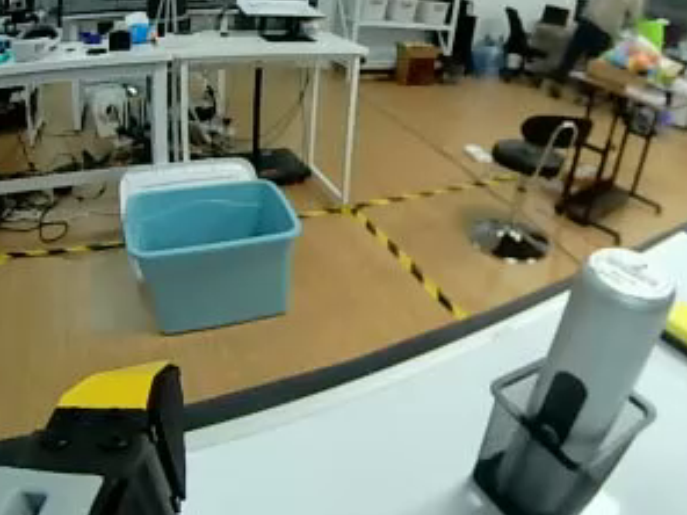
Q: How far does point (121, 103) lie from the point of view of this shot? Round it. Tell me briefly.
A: Approximately 9 ft.
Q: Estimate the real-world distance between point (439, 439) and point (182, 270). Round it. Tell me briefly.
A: It comes to 4 ft.
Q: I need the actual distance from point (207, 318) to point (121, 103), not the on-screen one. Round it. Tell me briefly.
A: ~6 ft
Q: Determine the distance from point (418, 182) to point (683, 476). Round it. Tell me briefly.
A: Looks like 8 ft.
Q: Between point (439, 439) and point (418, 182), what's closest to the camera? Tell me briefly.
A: point (439, 439)
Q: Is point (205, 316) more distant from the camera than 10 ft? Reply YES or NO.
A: NO.
